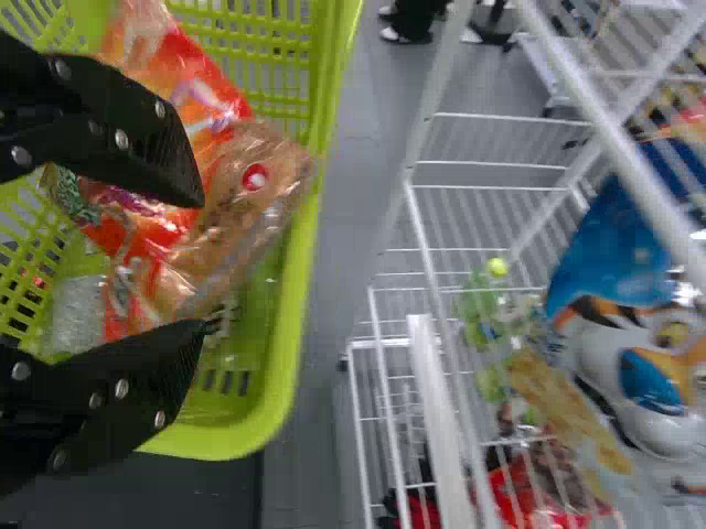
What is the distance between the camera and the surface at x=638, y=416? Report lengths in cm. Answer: 33 centimeters
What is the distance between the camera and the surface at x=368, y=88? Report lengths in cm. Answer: 186 centimeters
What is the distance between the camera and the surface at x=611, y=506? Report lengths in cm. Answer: 38 centimeters
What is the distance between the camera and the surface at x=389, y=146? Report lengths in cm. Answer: 168 centimeters
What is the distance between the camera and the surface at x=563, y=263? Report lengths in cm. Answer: 39 centimeters
